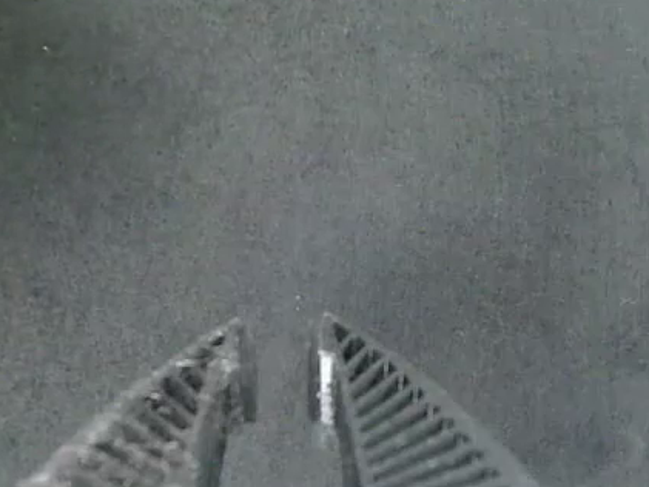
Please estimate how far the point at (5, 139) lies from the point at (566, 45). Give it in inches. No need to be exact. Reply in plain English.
Best guess: 7 in.

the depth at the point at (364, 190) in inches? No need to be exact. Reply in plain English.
About 9 in.

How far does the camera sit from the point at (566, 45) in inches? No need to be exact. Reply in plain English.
The camera is 10 in from the point at (566, 45).

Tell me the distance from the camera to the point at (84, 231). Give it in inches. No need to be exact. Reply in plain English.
About 8 in.

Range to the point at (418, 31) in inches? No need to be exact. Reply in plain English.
Close to 9 in.

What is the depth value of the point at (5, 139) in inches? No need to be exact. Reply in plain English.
7 in from the camera.

